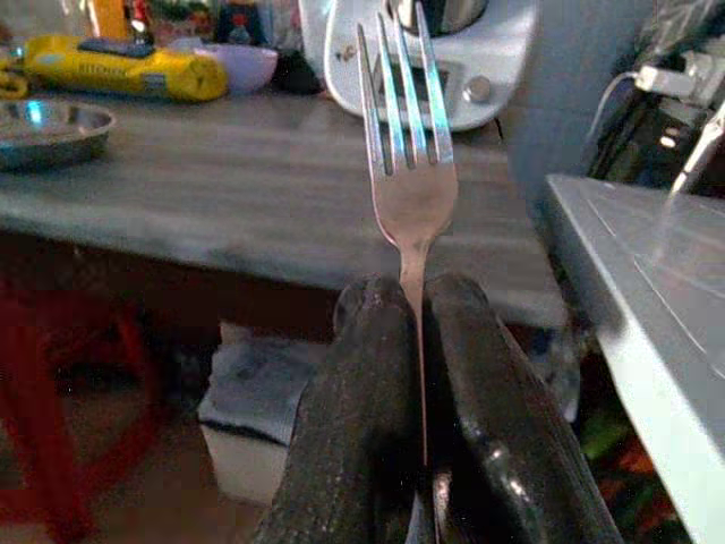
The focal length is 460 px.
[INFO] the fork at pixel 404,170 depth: 5in
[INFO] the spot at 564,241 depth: 18in
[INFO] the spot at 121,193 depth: 15in
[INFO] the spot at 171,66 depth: 25in
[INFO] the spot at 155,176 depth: 16in
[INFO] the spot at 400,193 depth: 5in
